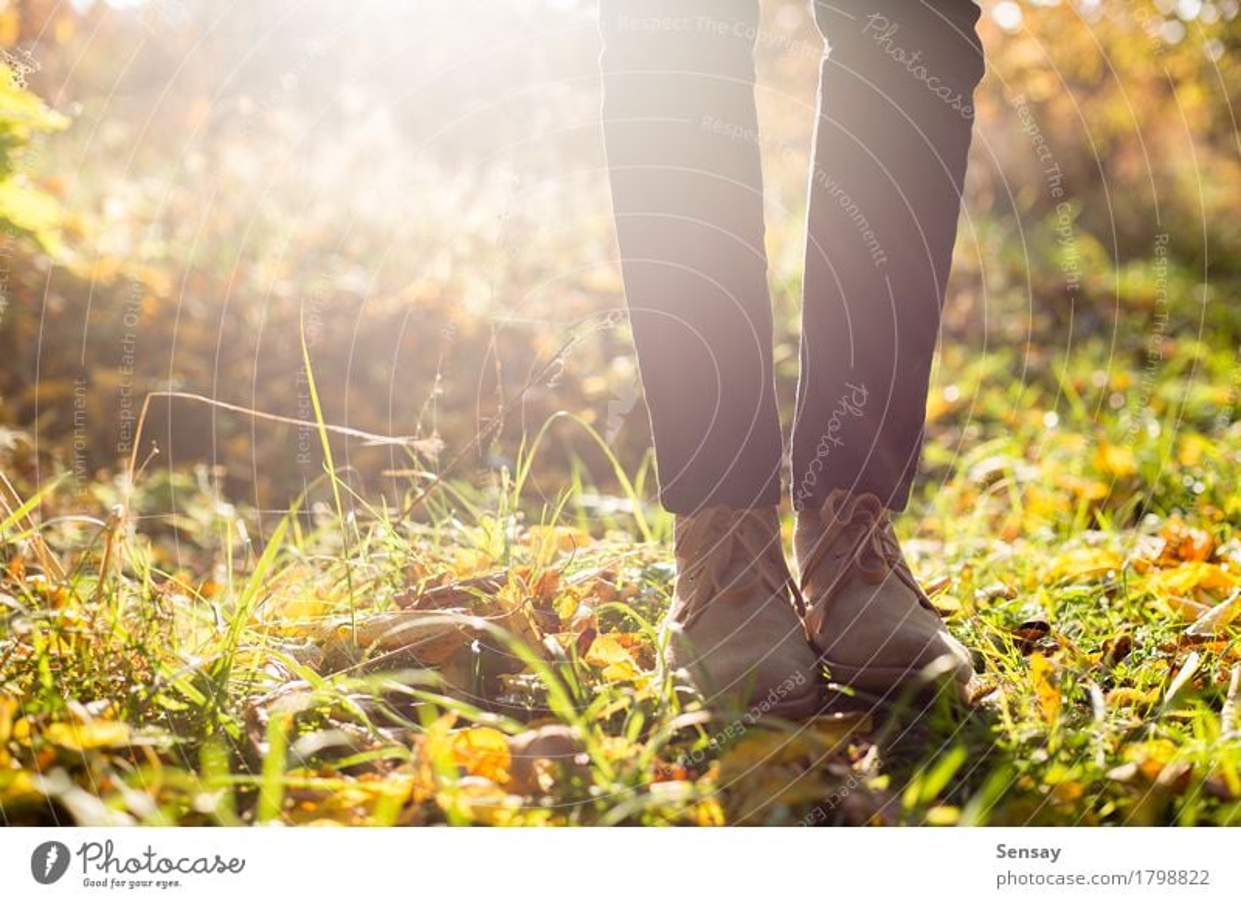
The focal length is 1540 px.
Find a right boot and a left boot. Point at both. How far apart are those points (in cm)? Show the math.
Right boot: pixel (740, 615), depth ~ 122.6 cm
Left boot: pixel (871, 601), depth ~ 122.9 cm
Gap in the image plane ~ 10.5 cm
Depth gap = 122.9 - 122.6 = 0.3 cm
Distance = sqrt(gap in the image plane**2 + depth gap**2) = sqrt(10.5**2 + 0.3**2) = 10.5 cm
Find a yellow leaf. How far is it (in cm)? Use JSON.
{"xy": [87, 734], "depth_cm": 106.0}
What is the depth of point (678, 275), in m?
1.215
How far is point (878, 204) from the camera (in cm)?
124.5
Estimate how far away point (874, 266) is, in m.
1.249
